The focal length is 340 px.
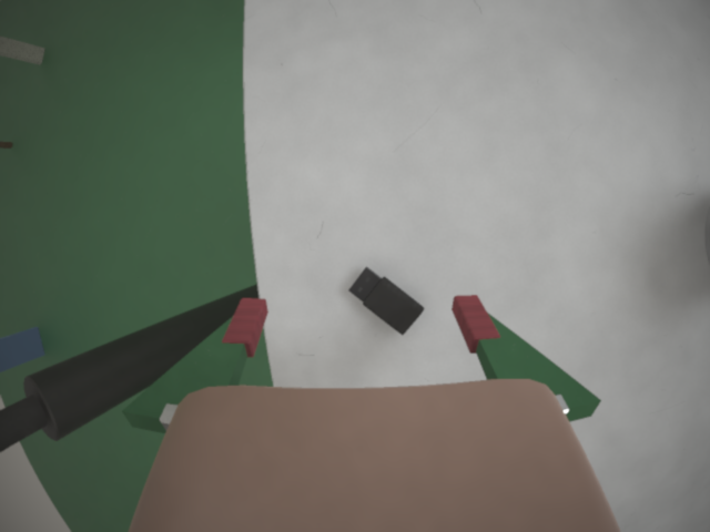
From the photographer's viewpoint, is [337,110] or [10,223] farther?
[10,223]

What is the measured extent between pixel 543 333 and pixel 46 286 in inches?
84.54

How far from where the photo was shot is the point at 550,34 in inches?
4.79

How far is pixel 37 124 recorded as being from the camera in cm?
121.8

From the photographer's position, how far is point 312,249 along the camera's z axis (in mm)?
166

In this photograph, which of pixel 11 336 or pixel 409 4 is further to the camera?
pixel 11 336

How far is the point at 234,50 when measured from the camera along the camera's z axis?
885 mm

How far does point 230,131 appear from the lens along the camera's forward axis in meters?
0.925

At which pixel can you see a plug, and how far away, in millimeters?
(386, 300), 153 millimeters

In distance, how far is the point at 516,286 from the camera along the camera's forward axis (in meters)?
0.146

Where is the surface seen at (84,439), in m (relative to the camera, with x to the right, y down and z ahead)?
(-1.711, 1.099, 1.470)

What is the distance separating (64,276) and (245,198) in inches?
46.55

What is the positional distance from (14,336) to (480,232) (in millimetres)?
2358

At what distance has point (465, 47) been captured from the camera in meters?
0.134

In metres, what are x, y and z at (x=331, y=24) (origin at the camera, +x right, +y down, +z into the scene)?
(-0.013, -0.126, 0.147)

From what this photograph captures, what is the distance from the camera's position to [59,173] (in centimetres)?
117.9

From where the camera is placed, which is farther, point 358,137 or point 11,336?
point 11,336
